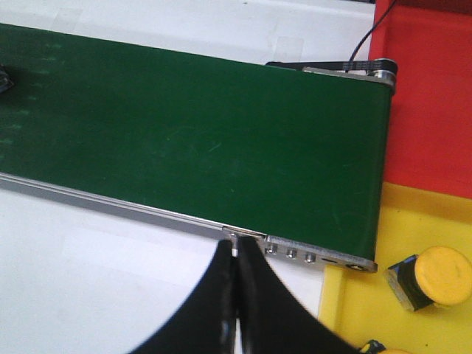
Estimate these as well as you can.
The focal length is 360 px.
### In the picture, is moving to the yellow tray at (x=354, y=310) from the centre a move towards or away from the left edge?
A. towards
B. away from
B

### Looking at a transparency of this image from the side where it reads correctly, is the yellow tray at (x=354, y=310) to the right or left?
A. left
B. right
B

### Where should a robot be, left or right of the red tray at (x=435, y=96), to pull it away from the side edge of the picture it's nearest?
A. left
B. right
A

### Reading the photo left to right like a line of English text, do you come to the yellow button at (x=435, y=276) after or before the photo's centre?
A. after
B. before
A

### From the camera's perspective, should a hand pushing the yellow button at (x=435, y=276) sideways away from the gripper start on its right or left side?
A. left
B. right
A

